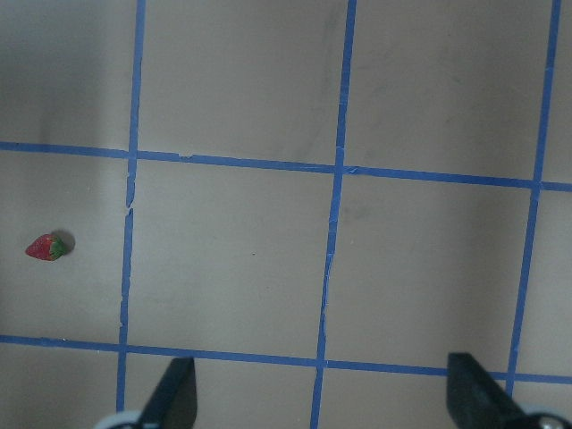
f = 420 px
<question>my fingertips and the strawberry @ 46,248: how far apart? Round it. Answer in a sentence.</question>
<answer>The strawberry @ 46,248 lies roughly 0.42 m from the fingertips.</answer>
